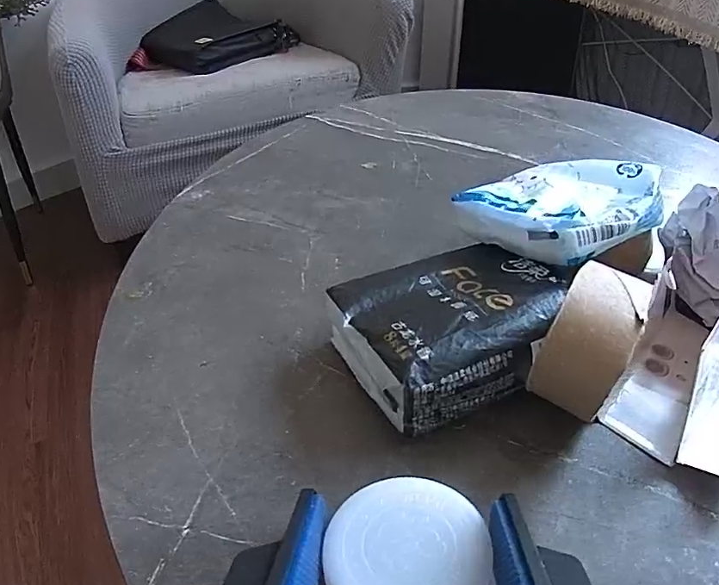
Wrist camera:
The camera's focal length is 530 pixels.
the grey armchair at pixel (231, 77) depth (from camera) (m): 0.978
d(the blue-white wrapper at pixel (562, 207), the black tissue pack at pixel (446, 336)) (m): 0.066
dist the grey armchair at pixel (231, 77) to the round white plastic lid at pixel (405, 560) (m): 1.039
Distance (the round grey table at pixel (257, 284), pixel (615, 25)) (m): 1.697
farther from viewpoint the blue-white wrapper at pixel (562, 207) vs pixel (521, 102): pixel (521, 102)
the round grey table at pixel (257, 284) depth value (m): 0.204
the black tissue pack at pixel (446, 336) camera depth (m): 0.141
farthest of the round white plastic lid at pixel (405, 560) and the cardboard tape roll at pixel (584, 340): cardboard tape roll
